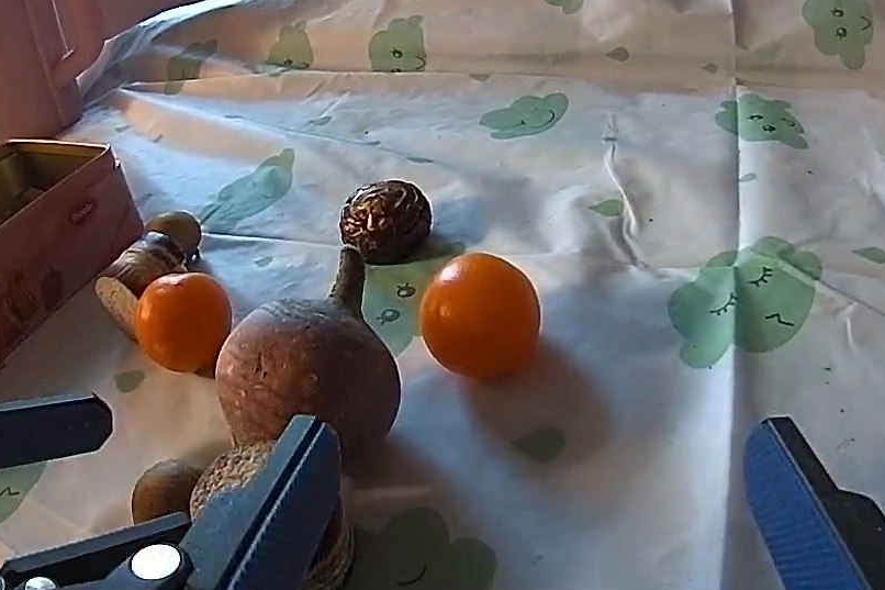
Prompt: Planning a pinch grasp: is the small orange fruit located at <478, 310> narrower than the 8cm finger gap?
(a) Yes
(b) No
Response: a

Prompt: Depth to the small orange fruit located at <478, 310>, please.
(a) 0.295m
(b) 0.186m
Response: b

